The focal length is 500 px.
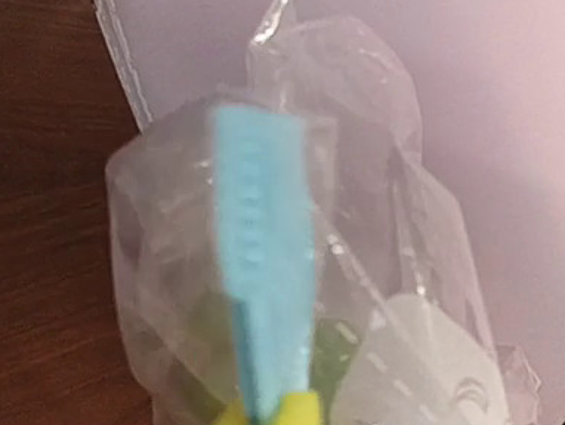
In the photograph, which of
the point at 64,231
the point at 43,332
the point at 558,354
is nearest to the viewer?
the point at 43,332

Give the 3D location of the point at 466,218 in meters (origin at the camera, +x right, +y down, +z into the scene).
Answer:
(0.169, 0.005, 0.436)

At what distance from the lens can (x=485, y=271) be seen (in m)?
0.44

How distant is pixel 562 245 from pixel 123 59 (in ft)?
1.62

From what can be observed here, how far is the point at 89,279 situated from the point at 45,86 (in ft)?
0.57

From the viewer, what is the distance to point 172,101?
0.54 meters

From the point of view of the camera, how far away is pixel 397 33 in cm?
44.3

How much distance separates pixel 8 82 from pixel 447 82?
1.254 feet

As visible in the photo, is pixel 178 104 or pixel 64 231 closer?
pixel 64 231

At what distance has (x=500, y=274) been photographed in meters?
0.43

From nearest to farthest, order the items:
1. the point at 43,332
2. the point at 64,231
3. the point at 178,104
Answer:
the point at 43,332
the point at 64,231
the point at 178,104

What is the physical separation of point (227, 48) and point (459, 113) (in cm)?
24.9

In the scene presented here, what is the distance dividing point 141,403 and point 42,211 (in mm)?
157

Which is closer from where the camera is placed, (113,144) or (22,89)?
(22,89)

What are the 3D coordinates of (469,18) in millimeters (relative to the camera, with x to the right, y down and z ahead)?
(169, -182, 415)

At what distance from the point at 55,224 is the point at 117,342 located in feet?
0.32

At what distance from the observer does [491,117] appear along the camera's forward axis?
41.8 cm

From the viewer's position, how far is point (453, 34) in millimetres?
423

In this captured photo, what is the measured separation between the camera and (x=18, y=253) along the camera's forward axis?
30.8 centimetres

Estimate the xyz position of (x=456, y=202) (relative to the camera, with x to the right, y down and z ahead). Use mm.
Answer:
(159, -10, 437)

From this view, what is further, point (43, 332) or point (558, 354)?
point (558, 354)

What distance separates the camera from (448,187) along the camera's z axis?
17.28 inches

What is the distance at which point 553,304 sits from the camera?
0.41 m
